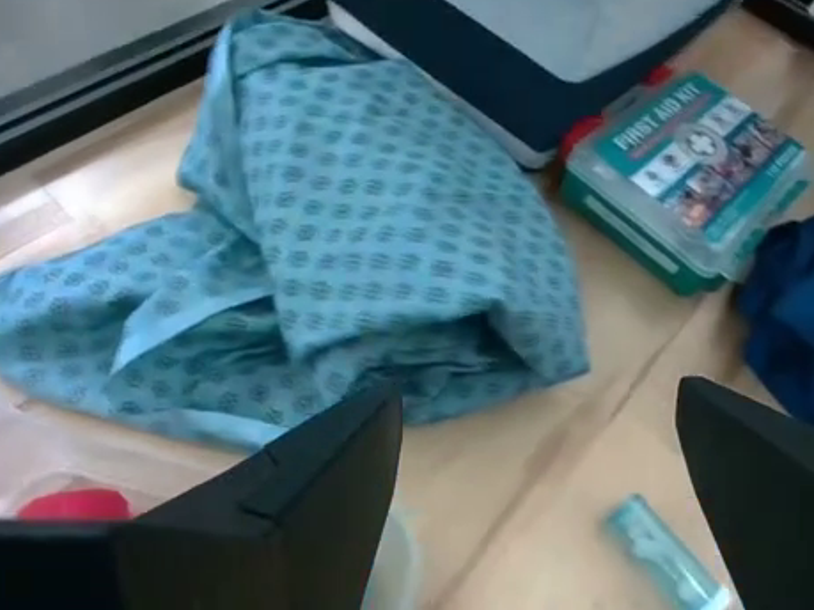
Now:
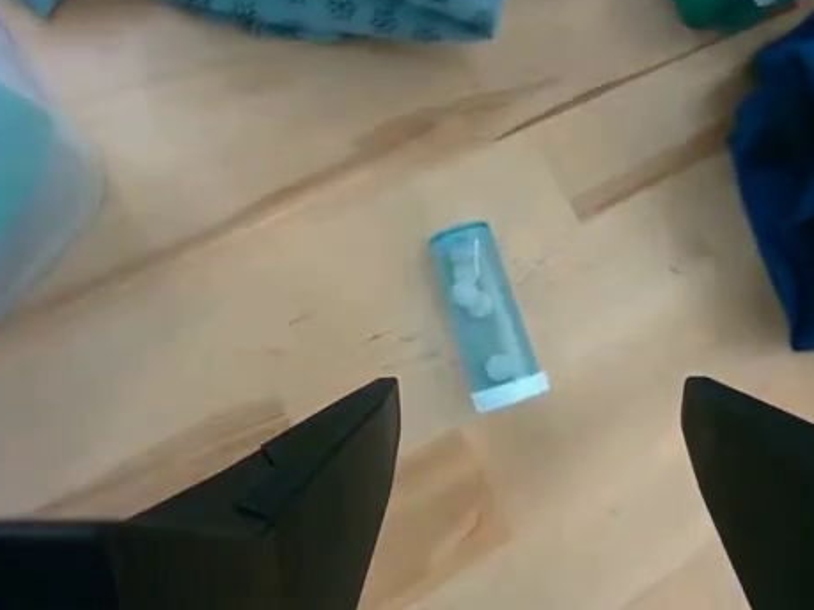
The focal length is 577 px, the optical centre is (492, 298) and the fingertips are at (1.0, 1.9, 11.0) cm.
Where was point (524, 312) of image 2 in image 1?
[686, 541]
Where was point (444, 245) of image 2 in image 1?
[619, 519]
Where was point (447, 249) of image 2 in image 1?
[621, 520]
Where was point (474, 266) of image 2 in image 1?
[641, 524]
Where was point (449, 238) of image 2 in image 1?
[621, 513]
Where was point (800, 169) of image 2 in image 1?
[804, 371]
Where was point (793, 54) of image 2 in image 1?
[771, 315]
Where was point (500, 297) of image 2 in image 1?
[667, 537]
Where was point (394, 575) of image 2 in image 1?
out of view
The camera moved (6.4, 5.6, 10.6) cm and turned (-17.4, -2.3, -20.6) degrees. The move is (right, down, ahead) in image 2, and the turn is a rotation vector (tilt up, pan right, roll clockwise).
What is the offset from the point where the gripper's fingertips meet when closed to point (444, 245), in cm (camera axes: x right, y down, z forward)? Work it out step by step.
Same point in image 1: (619, 519)
Lens distortion: small
Without the rotation = (619, 519) rotated by (17.4, 2.3, 20.6) degrees = (582, 370)
Parallax in x = 582 − 444 = 138 px
Pixels from centre = 582 − 492 = 90 px
Depth = (focal length × move right − pixels from centre × move ahead) ÷ parallax = (577 × 6.4 − 90 × 10.6) ÷ 138 = (3692.8 − 954) ÷ 138 = 2738.8 ÷ 138 = 19.8 cm
Right of the camera = (x − centre x) × depth ÷ focal length = (444 − 492) × 19.8 ÷ 577 = -1.6 cm
Down from the camera = (y − centre y) × depth ÷ focal length = (245 − 298) × 19.8 ÷ 577 = -1.8 cm
Offset = (right, down, depth) − fingertips = (-1.6, -1.8, 19.8) − (1.0, 1.9, 11.0) = (-2.6, -3.7, 8.8) cm
Between the fingers? no
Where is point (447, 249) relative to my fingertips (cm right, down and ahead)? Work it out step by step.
Same point in image 1: (621, 520)
Lens distortion: small
Without the rotation = (621, 520) rotated by (17.4, 2.3, 20.6) degrees = (584, 371)
Parallax in x = 584 − 447 = 137 px
Pixels from centre = 584 − 492 = 92 px
Depth = (focal length × move right − pixels from centre × move ahead) ÷ parallax = (577 × 6.4 − 92 × 10.6) ÷ 137 = (3692.8 − 975.2) ÷ 137 = 2717.6 ÷ 137 = 19.8 cm
Right of the camera = (x − centre x) × depth ÷ focal length = (447 − 492) × 19.8 ÷ 577 = -1.5 cm
Down from the camera = (y − centre y) × depth ÷ focal length = (249 − 298) × 19.8 ÷ 577 = -1.7 cm
Offset = (right, down, depth) − fingertips = (-1.5, -1.7, 19.8) − (1.0, 1.9, 11.0) = (-2.5, -3.6, 8.8) cm
Between the fingers? no
